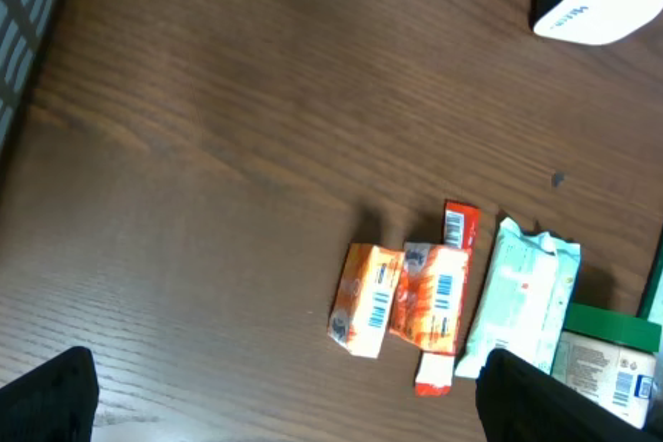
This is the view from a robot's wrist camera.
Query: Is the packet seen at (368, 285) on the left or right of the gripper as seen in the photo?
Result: Right.
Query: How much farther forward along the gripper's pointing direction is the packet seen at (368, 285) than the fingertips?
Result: 18.8 centimetres.
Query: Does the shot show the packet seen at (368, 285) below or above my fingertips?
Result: Above.
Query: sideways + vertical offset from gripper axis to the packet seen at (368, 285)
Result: Right 5.7 centimetres, down 11.1 centimetres.
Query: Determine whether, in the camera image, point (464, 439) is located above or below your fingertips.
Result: Below.
